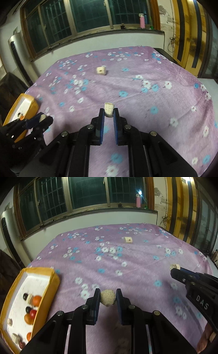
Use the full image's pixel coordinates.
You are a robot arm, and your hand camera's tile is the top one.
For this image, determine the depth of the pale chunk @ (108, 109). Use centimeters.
Roughly 11.6cm.
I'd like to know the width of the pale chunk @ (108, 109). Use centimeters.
1.3cm, roughly.
